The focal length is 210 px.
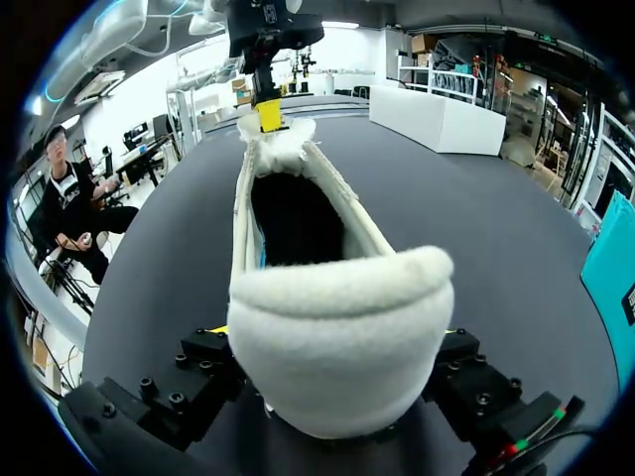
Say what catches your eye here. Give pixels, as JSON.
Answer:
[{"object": "padded heel collar", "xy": [343, 287]}]

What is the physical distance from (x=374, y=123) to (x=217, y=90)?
4195mm

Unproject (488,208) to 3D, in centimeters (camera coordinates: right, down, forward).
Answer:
(23.8, -5.4, 24.9)

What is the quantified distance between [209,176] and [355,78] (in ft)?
13.289

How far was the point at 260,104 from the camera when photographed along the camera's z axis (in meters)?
0.173

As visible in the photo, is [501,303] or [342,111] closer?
[501,303]

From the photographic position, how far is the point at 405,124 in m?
0.487

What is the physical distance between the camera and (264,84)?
6.34 inches

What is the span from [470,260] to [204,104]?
15.702 feet

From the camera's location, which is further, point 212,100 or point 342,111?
point 212,100

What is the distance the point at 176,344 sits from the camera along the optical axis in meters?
0.123

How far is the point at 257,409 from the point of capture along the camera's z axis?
9.6 centimetres

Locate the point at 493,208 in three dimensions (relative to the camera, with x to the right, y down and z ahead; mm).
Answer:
(251, -55, 250)

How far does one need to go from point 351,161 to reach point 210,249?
11.02 inches

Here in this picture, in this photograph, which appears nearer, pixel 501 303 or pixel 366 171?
pixel 501 303

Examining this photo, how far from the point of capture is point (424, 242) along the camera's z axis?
0.203 metres

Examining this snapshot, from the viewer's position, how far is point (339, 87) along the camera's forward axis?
121.66 inches

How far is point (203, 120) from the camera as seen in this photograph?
9.840 feet
